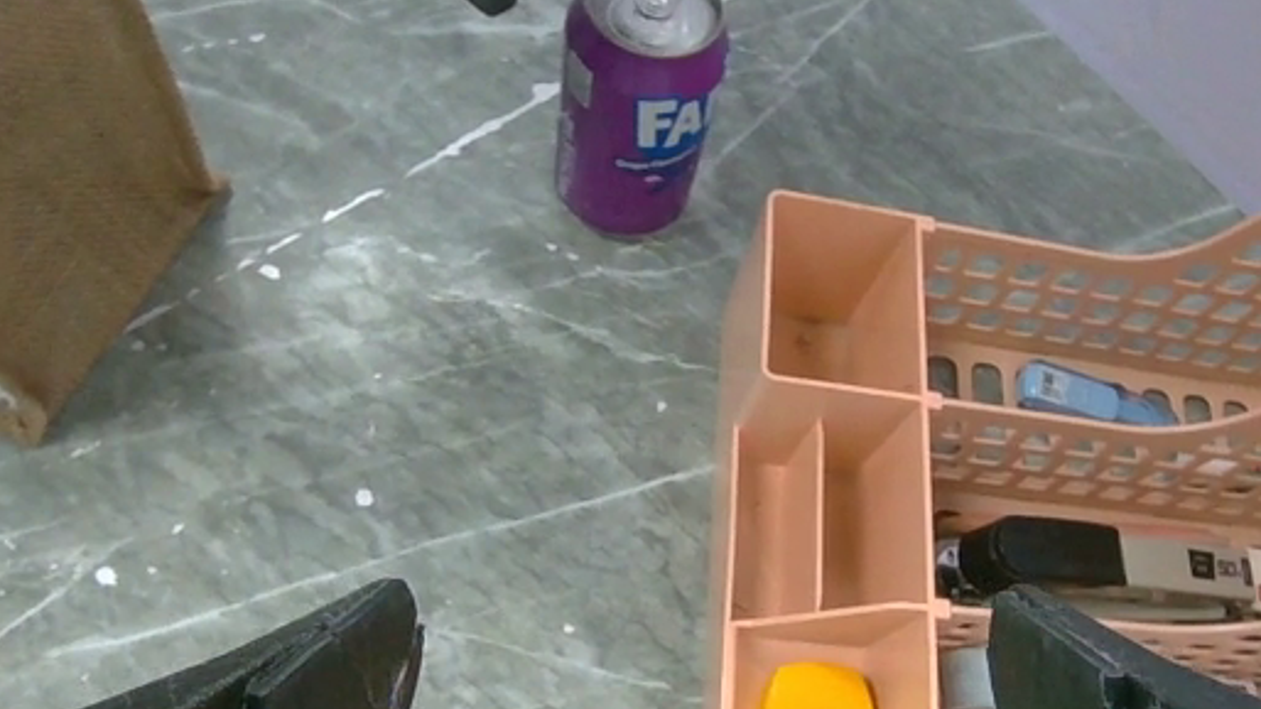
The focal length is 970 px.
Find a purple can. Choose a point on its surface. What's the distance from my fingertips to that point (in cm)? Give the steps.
Where the fingertips would meet: pixel (719, 593), depth ≈ 14.9 cm
Purple can: pixel (648, 25), depth ≈ 36.2 cm
Forward = object depth − fingertip depth = 36.2 − 14.9 = 21.3 cm
Right of the fingertips ≈ -3.1 cm
Down from the fingertips ≈ -18.9 cm
Total distance = √(forward² + right² + down²) = √(21.3² + (-3.1)² + (-18.9)²) = 28.6 cm
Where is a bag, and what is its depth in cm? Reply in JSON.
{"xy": [74, 185], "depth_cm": 34.7}
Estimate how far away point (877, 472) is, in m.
0.398
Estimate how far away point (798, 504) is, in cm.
39.1
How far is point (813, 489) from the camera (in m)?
0.373
